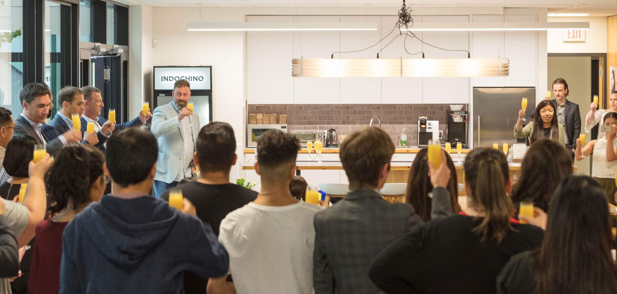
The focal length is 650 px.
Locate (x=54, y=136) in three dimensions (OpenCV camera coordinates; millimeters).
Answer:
(-2002, -81, 5297)

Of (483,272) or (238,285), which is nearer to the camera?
(483,272)

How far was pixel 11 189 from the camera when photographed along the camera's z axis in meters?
3.40

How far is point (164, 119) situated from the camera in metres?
6.49

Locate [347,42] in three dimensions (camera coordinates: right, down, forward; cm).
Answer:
(59, -156, 978)

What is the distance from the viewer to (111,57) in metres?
9.27

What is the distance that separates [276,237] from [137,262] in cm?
54

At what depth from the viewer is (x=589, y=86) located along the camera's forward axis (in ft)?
40.2

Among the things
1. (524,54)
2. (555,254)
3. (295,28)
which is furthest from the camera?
(524,54)

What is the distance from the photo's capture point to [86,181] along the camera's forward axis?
2.42 m

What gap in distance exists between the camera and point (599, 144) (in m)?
5.88

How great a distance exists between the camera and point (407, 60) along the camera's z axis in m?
7.52

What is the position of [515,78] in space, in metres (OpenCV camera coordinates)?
(3.09, -1.03, 9.61)

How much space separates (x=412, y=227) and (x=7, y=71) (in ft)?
18.2

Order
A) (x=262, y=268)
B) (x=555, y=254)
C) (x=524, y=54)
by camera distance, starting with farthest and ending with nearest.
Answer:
1. (x=524, y=54)
2. (x=262, y=268)
3. (x=555, y=254)

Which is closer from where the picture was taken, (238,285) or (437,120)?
(238,285)

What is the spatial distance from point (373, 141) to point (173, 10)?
8199mm

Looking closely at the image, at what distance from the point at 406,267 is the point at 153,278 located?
0.77 metres

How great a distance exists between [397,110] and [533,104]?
6.74 feet

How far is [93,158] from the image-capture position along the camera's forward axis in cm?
245

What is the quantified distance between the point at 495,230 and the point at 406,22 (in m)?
6.56

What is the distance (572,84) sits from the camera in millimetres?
12446

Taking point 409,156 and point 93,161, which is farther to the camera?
point 409,156
